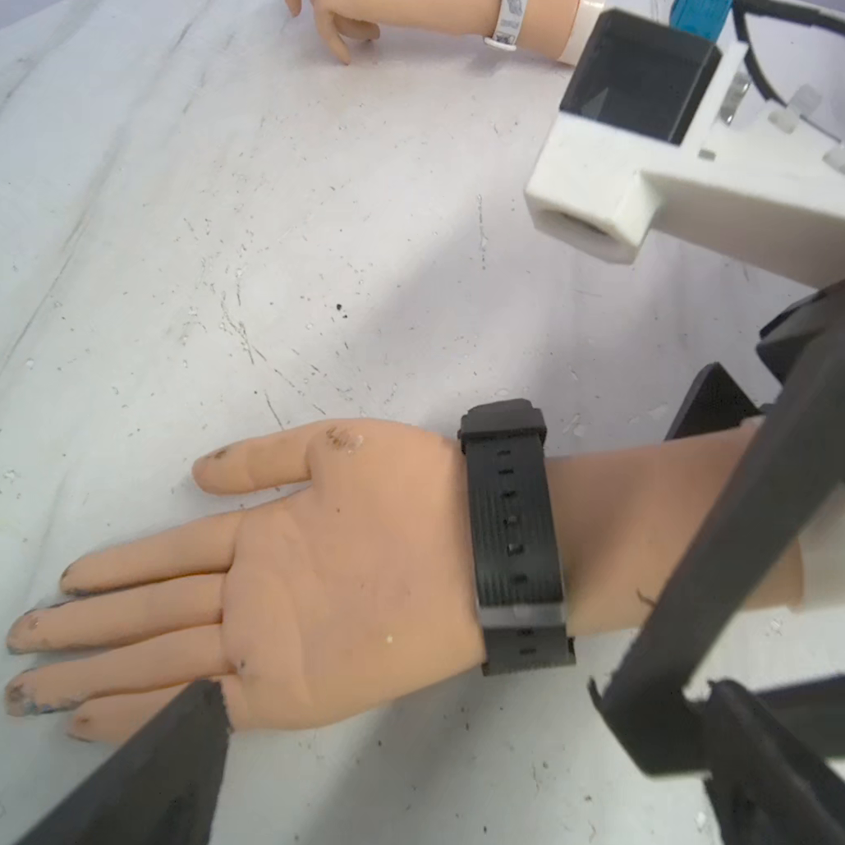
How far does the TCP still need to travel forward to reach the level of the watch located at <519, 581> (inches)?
~1.8 in.
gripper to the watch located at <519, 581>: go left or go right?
Right.
